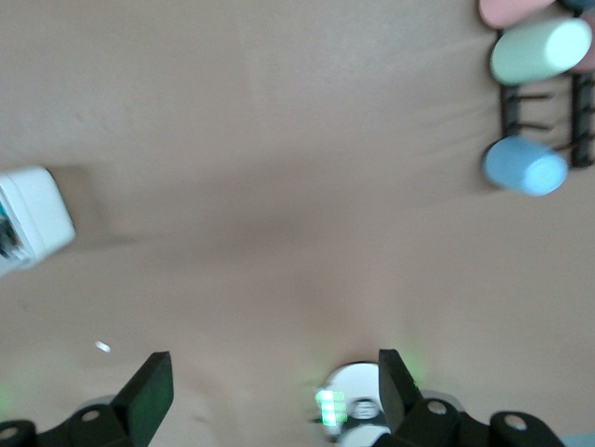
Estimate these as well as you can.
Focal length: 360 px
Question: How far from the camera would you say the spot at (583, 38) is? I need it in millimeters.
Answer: 416 millimeters

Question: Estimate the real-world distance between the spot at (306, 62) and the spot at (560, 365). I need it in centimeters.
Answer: 75.9 centimeters

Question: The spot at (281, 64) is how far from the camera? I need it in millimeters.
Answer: 568 millimeters

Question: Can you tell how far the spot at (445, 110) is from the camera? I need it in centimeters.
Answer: 57.2 centimeters

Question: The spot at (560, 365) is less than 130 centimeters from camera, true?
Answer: yes

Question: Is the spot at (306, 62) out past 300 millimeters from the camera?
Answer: yes

